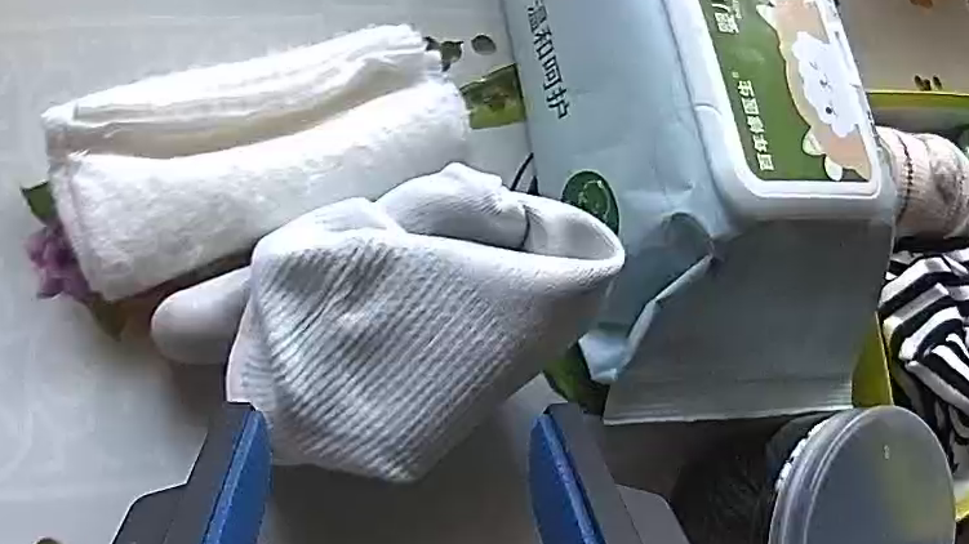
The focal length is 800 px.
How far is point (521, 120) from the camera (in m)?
0.24
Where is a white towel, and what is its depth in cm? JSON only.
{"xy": [172, 170], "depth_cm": 18.0}
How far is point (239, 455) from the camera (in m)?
0.11
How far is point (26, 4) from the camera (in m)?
0.20
